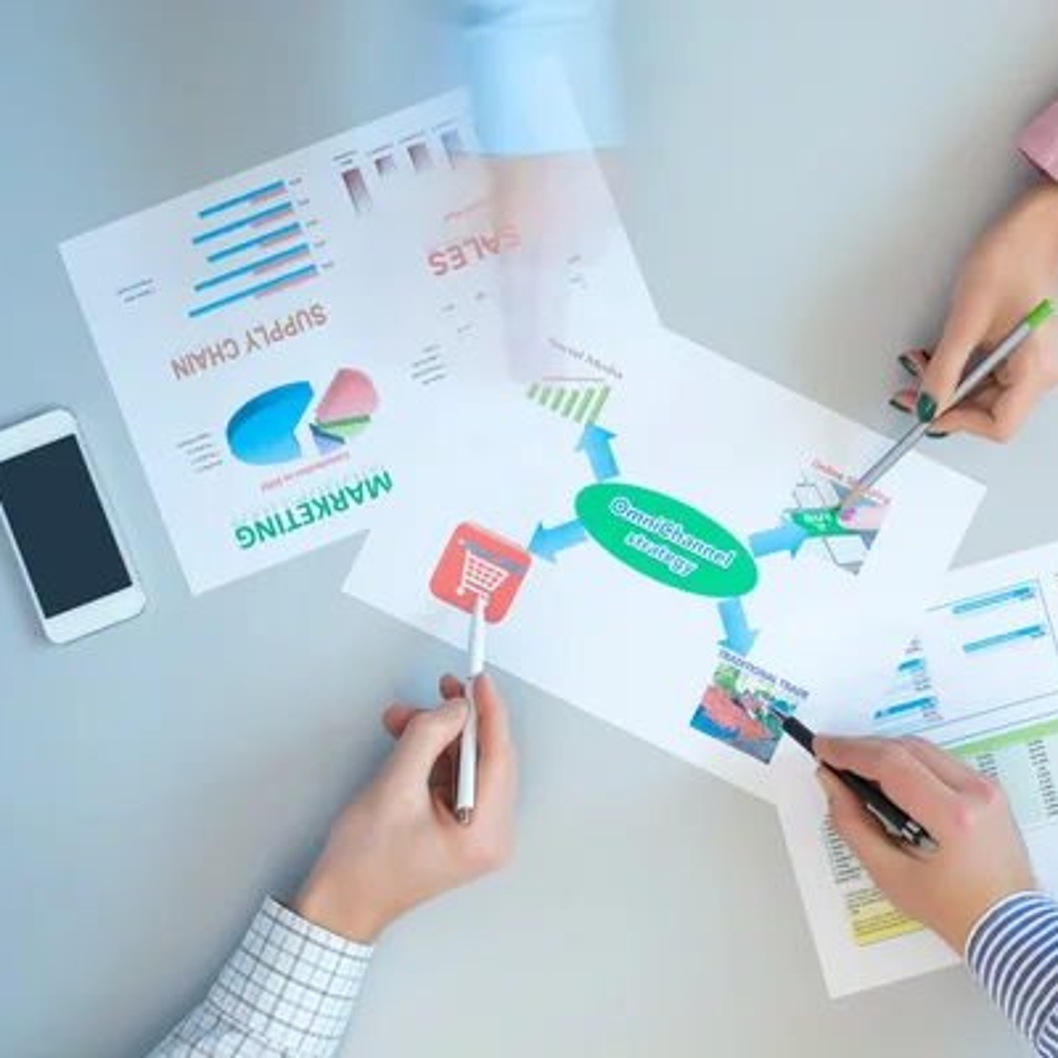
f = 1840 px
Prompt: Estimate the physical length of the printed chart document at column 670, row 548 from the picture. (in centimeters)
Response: 30.9 centimeters, roughly.

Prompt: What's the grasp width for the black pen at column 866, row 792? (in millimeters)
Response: Roughly 9 millimeters.

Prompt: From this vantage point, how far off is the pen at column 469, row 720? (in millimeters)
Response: I'd estimate 997 millimeters.

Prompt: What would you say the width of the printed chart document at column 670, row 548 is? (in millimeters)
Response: About 220 millimeters.

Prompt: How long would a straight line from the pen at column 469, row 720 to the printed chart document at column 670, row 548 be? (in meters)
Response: About 0.146 meters.

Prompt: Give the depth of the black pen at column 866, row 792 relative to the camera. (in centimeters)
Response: Its depth is about 100.4 centimeters.

